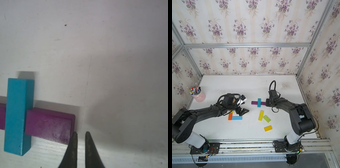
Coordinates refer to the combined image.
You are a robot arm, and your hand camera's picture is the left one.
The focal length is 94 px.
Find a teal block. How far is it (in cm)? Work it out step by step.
Location: (17, 116)
Edge pixels: (16, 154), (21, 79)
Size in the image = √((21 - 16)² + (154 - 79)²) = 75 px
Real size ≈ 8.9 cm
Distance = focal length · real size / size in the image = 94 · 8.9 / 75 = 11.2 cm
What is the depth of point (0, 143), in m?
0.14
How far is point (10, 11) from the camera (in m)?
0.14
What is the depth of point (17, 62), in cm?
13.5
